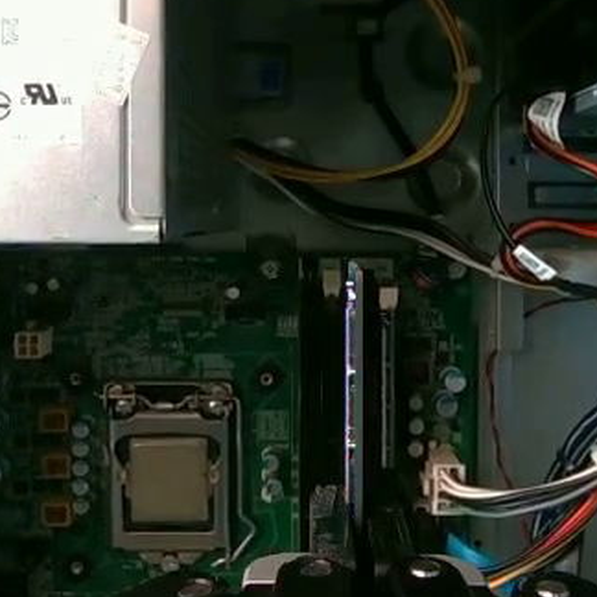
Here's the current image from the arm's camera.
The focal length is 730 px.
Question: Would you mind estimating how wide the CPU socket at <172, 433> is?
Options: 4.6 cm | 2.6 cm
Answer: 4.6 cm

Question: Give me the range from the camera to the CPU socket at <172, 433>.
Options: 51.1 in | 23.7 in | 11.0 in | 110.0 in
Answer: 11.0 in

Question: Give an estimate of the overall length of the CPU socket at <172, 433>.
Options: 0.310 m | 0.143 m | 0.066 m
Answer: 0.066 m

